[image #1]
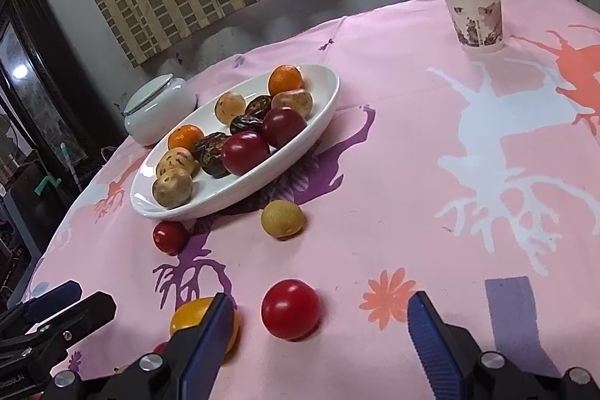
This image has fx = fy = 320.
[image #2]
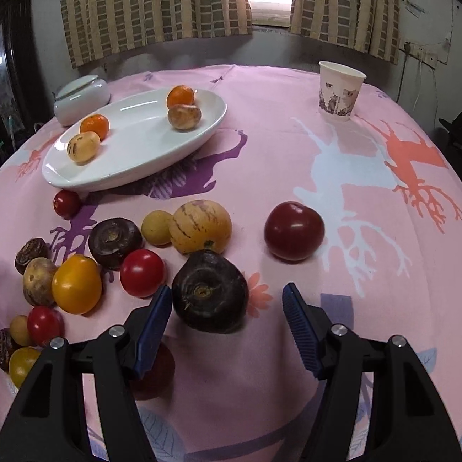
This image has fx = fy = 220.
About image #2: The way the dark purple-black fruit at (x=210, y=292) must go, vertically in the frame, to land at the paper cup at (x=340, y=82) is up.
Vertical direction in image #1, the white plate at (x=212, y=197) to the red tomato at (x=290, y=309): down.
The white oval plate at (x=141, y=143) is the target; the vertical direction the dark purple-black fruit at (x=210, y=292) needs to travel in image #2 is up.
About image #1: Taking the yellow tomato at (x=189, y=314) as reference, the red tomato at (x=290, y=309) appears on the right side in the photo.
